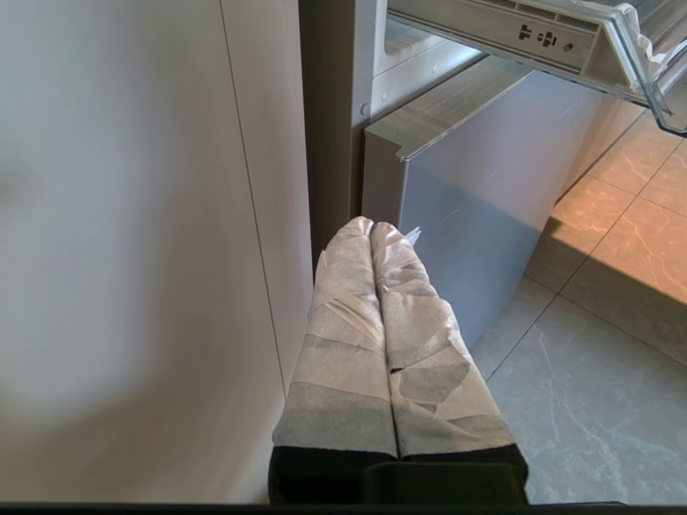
Prompt: depth of the point at column 16, row 222
I need it in cm. Answer in a sentence.
Response: It's 26 cm away.

Prompt: Of the two, the point at column 444, row 283 and the point at column 674, row 346, which is closest to the camera? Answer in a sentence.
Response: The point at column 444, row 283 is closest.

Prompt: Give the depth of the point at column 498, row 189 relative to the camera. I need it in cm. Answer in a sentence.
Response: I'd say 64 cm.

Prompt: From this vantage point, how far off is the point at column 552, row 26 in cm? Tell me briefly.
Response: Close to 34 cm.

Prompt: What's the extra depth of the point at column 296, row 331 beyond the point at column 229, row 321 in cm? Answer in a sentence.
Response: The point at column 296, row 331 is 12 cm farther back.

Prompt: Any idea how far the point at column 552, row 26 is from the point at column 498, row 189 in cm? Tell me briefly.
Response: Straight line: 31 cm.

